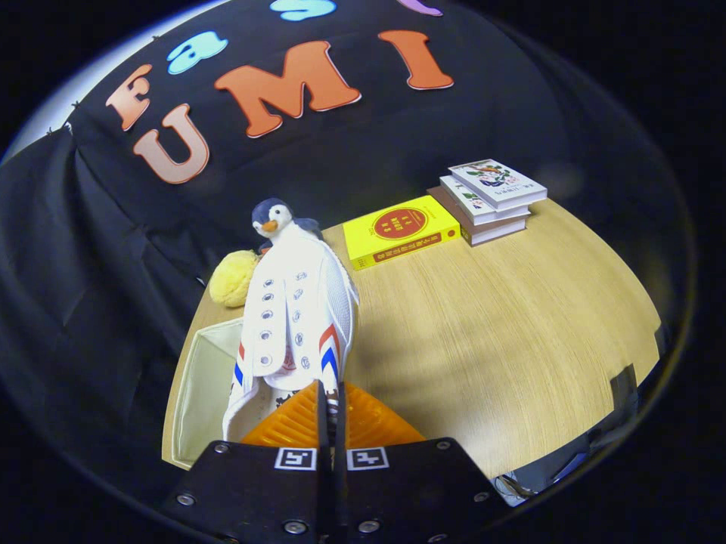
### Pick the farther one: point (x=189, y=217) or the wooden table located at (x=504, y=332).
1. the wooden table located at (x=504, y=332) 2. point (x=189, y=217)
2. point (x=189, y=217)

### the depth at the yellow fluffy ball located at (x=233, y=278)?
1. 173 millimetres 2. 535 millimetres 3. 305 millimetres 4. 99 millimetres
2. 535 millimetres

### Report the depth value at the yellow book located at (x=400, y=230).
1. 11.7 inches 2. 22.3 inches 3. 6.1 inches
2. 22.3 inches

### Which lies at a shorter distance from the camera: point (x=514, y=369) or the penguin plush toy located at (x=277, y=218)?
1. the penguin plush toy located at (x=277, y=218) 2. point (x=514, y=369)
2. point (x=514, y=369)

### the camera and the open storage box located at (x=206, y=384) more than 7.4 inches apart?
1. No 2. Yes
2. Yes

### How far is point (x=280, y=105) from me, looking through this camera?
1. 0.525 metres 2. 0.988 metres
1. 0.525 metres

